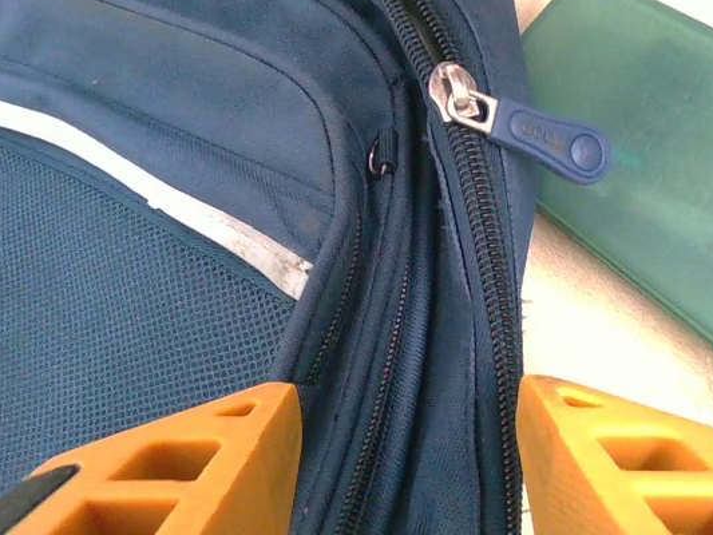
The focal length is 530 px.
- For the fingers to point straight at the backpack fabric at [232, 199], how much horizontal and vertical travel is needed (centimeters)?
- Left by 5 cm, then up by 1 cm
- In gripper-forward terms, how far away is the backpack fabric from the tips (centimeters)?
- 7 cm
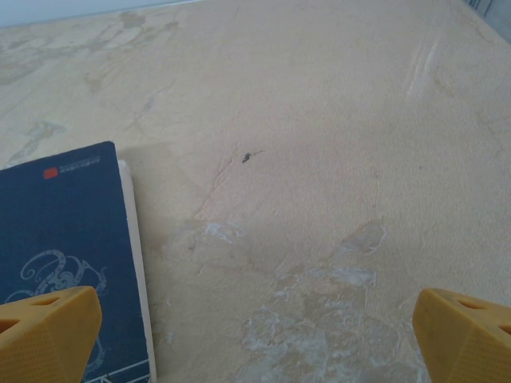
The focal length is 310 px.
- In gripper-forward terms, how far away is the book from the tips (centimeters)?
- 6 cm
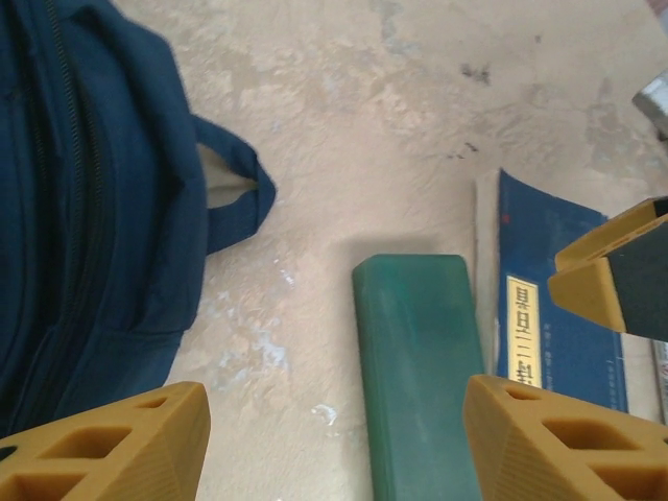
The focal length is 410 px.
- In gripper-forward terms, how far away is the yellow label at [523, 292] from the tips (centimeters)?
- 17 cm
